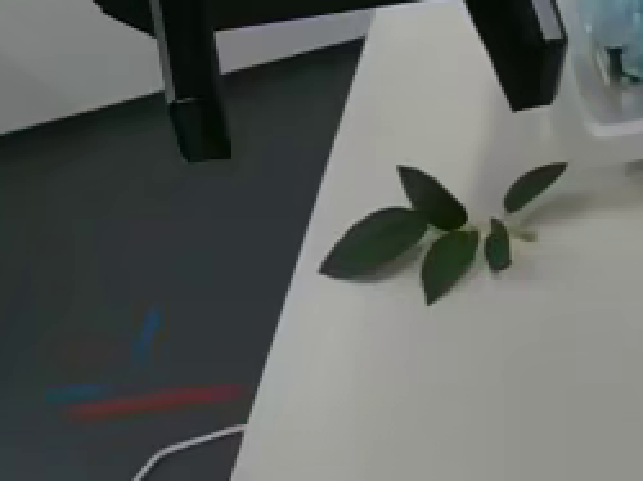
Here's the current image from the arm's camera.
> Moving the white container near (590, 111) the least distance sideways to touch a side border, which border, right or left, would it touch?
right
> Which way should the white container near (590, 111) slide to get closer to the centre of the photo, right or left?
left
